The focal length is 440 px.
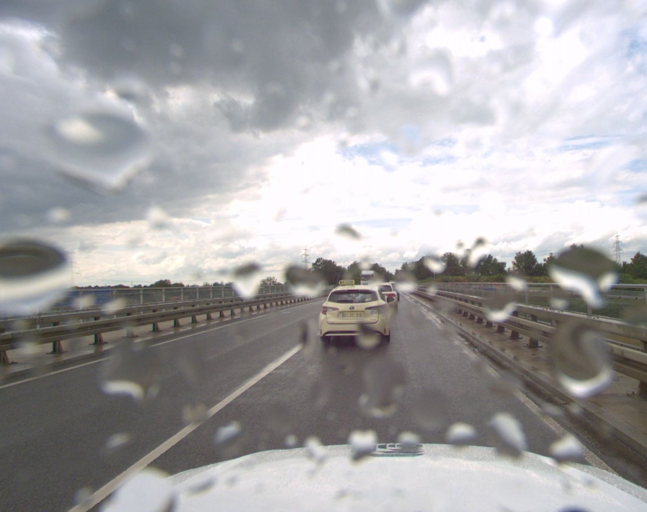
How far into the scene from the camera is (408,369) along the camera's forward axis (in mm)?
7317

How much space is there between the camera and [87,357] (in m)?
9.69

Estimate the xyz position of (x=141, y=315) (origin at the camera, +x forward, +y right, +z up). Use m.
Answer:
(12.82, -4.92, -1.67)

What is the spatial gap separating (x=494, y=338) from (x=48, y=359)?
31.4 feet

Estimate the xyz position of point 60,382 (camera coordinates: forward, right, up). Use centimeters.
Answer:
(740, -407, -199)

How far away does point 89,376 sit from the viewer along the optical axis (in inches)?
313

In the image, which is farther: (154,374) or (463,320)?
(463,320)

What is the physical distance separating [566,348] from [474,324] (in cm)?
725

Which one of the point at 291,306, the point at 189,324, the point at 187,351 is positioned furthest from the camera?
the point at 291,306

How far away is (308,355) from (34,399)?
4.54 meters

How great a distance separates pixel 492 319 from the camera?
10821mm

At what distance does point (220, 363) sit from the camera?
336 inches

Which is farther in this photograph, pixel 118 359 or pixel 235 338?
pixel 235 338

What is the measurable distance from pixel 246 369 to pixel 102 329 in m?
5.05

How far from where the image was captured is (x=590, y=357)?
5297 millimetres

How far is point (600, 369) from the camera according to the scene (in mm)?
5785

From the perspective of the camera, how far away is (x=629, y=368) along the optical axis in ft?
14.1

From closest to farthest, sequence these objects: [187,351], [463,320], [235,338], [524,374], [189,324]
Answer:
1. [524,374]
2. [187,351]
3. [235,338]
4. [463,320]
5. [189,324]

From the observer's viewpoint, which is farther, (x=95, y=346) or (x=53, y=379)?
(x=95, y=346)

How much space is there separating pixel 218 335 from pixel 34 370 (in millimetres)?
5281

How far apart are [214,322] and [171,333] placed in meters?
3.82

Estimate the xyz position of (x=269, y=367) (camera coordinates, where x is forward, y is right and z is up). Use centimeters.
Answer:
(787, -90, -198)

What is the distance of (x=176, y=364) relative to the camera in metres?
8.73
